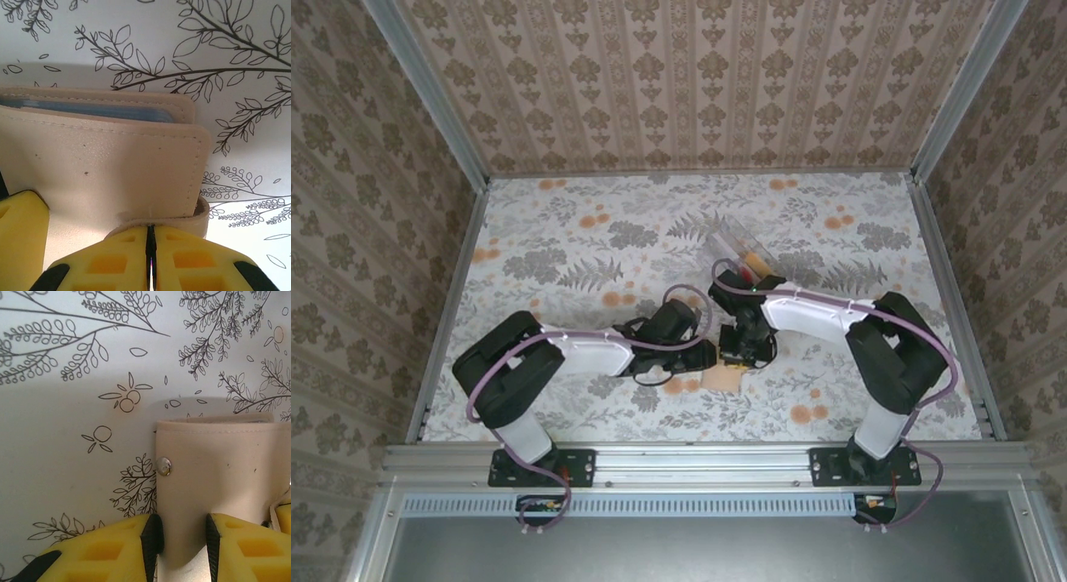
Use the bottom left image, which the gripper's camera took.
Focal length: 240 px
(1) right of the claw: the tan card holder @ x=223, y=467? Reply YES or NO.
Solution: YES.
